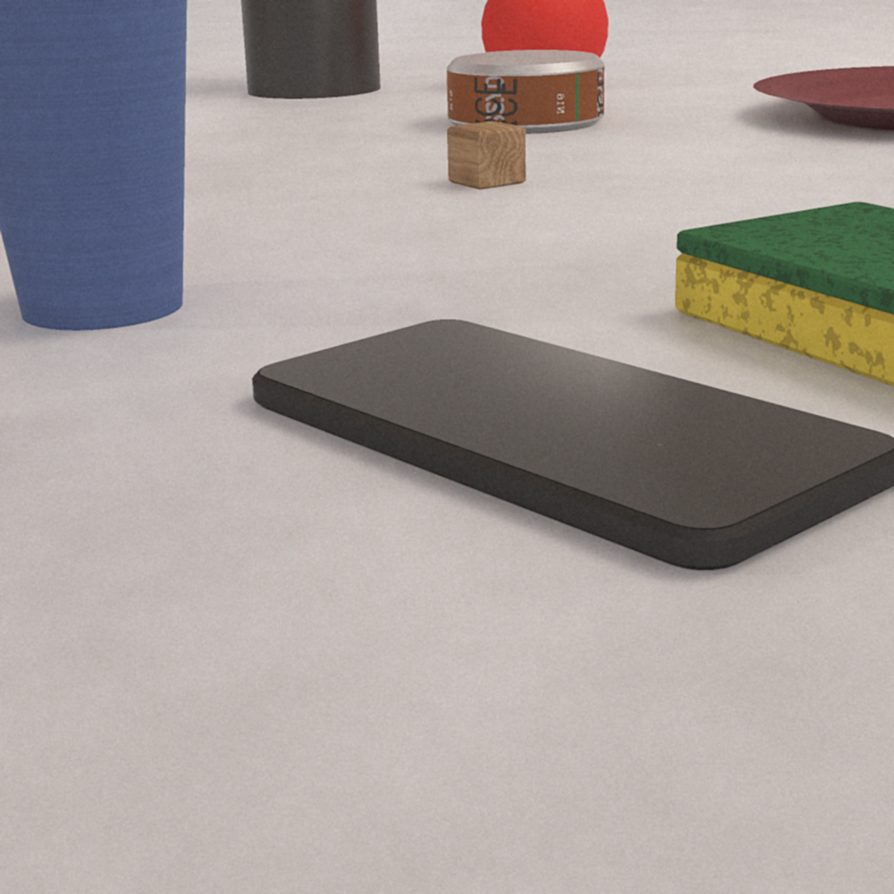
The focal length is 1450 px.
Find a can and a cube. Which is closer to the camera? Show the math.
Can: at (527, 89), depth ≈ 74.5 cm
Cube: at (486, 155), depth ≈ 61.1 cm
Depths: 61.1 < 74.5
Answer: cube
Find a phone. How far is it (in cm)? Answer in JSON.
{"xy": [586, 438], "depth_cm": 30.7}
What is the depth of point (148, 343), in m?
0.41
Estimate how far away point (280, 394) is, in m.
0.35
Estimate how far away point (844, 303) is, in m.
0.37
